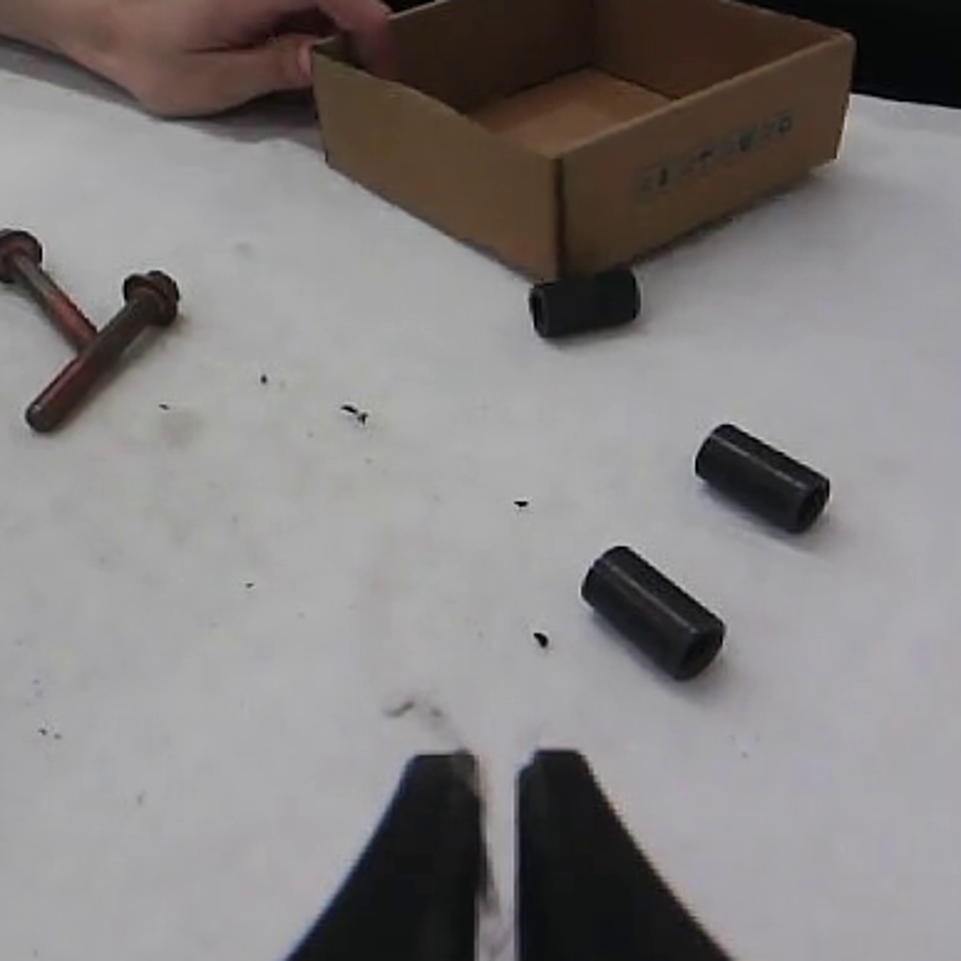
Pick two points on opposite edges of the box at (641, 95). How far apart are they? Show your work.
Real span ≈ 18.3 cm
Opposite edges: (365, 185), (837, 32)
Span in the image = √((837 − 365)² + (185 − 32)²) = 496 px
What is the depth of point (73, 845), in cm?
25.4
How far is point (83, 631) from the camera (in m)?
0.30
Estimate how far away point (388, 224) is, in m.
0.44
